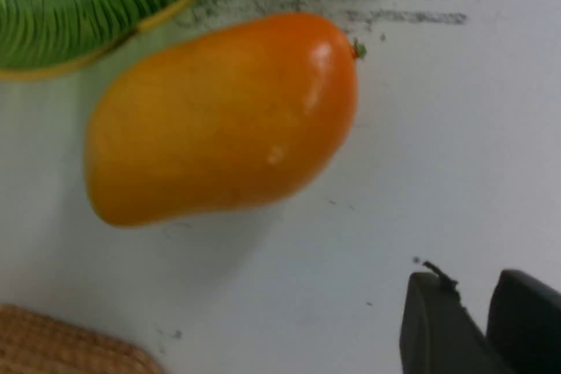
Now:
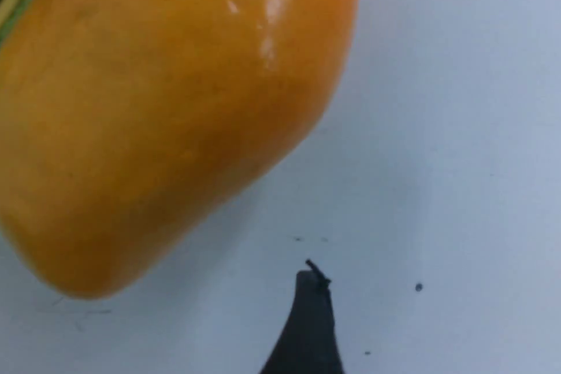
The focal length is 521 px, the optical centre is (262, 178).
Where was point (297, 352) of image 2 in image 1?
on the gripper
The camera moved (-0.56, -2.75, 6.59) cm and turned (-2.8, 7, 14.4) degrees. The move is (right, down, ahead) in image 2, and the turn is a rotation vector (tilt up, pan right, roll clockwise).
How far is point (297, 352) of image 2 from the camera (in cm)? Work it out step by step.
Same point in image 1: it moves with the camera, so can't triangulate
Depth ≈ 8.0 cm
